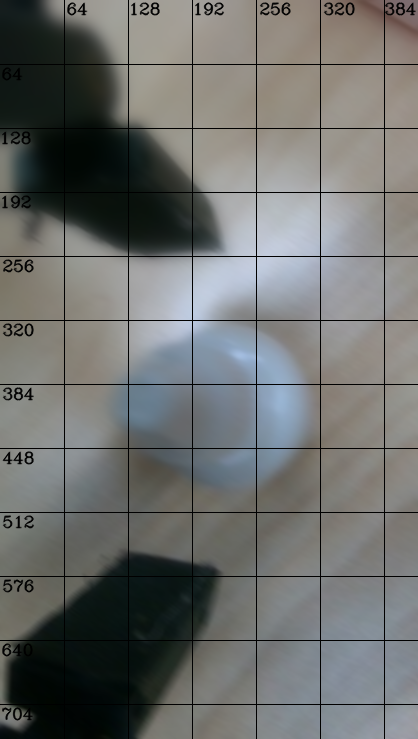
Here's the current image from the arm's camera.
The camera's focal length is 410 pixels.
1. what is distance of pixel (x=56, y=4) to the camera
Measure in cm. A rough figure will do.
16
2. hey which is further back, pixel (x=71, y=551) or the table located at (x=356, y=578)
pixel (x=71, y=551)
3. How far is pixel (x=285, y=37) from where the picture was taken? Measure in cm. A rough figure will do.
13
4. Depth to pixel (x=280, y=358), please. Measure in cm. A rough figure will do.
12
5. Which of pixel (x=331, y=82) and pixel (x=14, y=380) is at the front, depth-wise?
pixel (x=331, y=82)
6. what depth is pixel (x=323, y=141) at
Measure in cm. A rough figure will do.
13
